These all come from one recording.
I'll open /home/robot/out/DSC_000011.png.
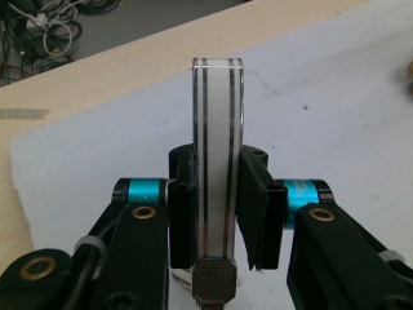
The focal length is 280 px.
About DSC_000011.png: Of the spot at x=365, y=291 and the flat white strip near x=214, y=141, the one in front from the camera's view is the spot at x=365, y=291.
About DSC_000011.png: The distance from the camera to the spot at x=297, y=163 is 26.2 cm.
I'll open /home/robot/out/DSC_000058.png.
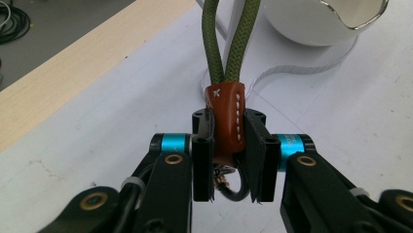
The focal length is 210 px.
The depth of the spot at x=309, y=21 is 20.5 cm.
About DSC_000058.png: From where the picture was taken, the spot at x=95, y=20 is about 106.5 cm away.
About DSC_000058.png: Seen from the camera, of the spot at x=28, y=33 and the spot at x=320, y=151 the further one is the spot at x=28, y=33.
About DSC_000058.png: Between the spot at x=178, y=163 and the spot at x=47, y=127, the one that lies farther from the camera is the spot at x=47, y=127.
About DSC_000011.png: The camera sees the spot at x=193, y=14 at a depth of 122.9 cm.
